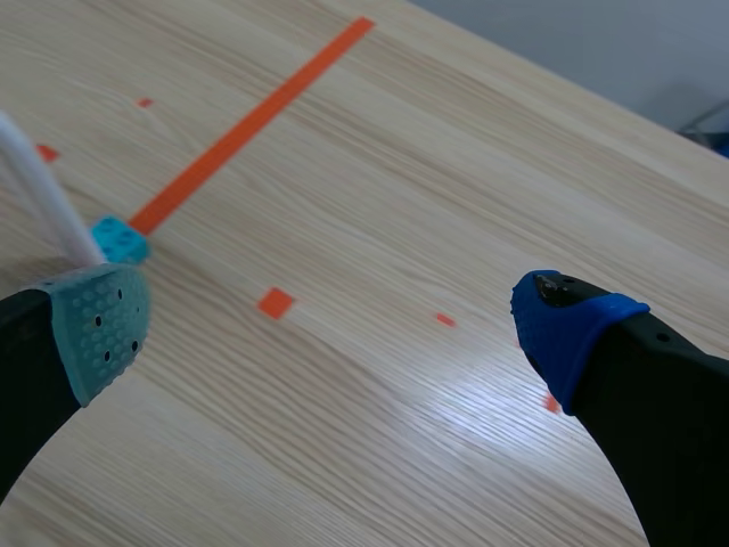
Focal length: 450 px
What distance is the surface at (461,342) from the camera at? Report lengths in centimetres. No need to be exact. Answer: 32 cm
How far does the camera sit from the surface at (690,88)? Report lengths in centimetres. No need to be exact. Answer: 110 cm
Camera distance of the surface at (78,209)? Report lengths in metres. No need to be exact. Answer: 0.31 m
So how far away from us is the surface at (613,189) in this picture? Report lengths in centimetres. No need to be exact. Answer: 41 cm
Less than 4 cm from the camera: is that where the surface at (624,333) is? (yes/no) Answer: no
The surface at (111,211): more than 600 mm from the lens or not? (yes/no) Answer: no
